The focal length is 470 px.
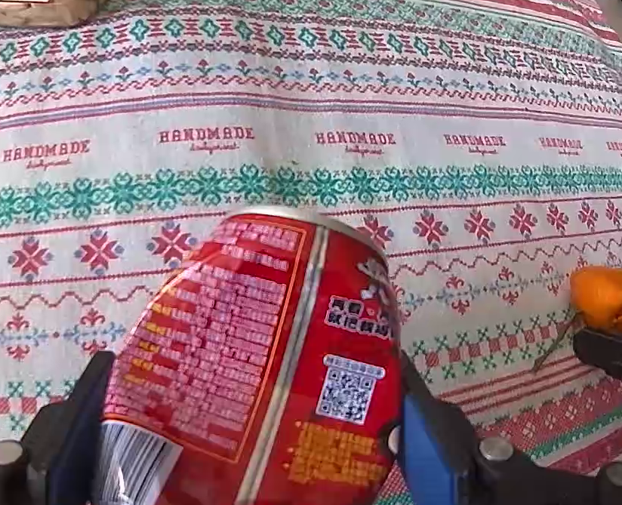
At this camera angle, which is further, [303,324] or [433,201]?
[433,201]

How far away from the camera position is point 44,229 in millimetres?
158

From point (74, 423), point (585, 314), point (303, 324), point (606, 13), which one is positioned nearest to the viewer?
point (74, 423)

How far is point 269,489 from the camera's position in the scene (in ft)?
0.263

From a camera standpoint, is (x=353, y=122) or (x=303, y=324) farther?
(x=353, y=122)

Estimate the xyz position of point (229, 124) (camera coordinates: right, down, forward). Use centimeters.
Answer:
(-3.4, -5.5, 19.2)

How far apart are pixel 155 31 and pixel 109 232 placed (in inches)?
4.27

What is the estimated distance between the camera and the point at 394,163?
21.3 centimetres

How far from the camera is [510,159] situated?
23.4 cm

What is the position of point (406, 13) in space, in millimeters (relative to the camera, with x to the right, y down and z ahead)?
(64, -147, 259)

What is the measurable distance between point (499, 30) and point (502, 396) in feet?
0.785

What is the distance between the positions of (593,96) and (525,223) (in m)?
0.153

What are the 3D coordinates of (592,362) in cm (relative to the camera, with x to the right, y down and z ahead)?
(13.6, 5.2, 18.8)

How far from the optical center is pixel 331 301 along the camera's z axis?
103 mm

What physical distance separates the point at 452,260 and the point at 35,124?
7.65 inches

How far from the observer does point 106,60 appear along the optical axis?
192mm

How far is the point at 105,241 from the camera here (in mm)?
163

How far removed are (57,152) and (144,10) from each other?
0.310ft

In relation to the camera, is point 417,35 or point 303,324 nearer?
point 303,324

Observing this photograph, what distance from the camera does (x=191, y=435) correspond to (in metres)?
0.083

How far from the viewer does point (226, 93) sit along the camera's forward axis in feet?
0.650

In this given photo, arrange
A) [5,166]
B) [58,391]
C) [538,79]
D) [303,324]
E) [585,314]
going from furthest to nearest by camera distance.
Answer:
[538,79], [585,314], [5,166], [58,391], [303,324]

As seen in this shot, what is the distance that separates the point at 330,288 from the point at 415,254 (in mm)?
102
